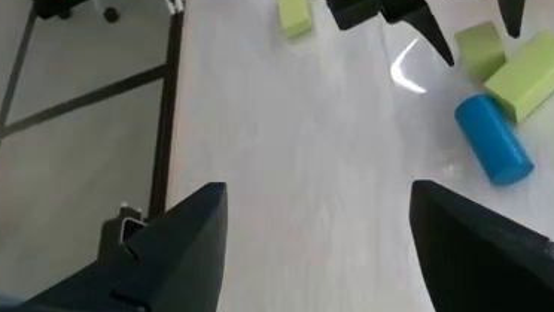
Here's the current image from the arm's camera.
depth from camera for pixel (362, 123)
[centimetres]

About 41.8 cm from the camera.

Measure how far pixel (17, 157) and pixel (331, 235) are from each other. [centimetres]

It's about 201.8 cm.

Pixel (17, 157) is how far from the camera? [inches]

Approximately 80.9 in.

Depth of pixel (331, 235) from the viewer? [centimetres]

39.0 cm, roughly.

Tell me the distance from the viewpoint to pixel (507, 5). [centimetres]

Maybe 33.5 cm.

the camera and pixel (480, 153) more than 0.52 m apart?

nope

